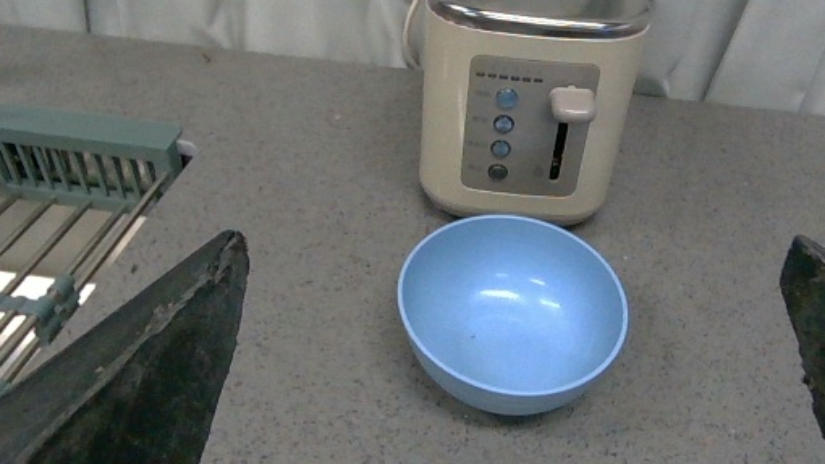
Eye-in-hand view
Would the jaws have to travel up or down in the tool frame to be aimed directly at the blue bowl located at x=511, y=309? down
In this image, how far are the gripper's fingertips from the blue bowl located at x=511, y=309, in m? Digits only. 0.343
